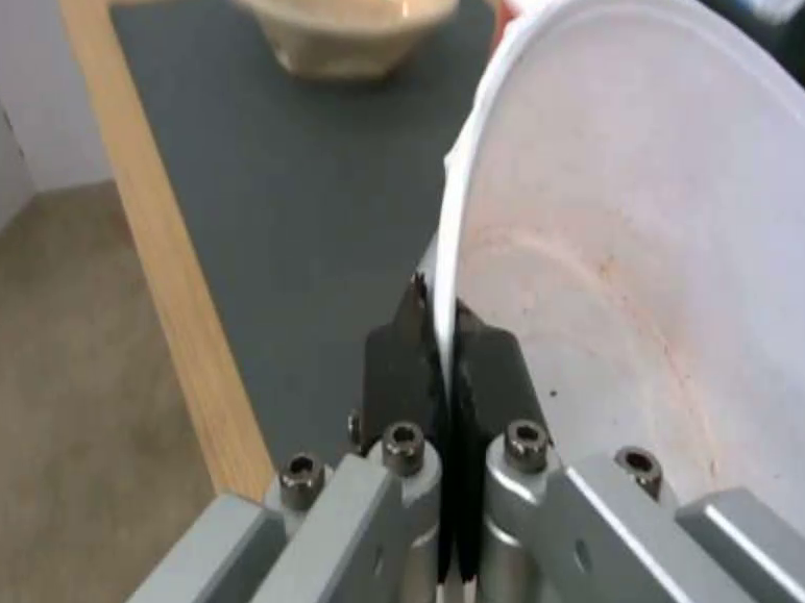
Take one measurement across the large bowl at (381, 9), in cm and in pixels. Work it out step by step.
Real size ≈ 16.9 cm
Edge pixels: (250, 9), (454, 9)
Apparent size = 454 - 250 = 204 px
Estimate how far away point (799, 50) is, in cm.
45.4
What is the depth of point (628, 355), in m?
0.206
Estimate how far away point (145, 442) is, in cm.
100.7
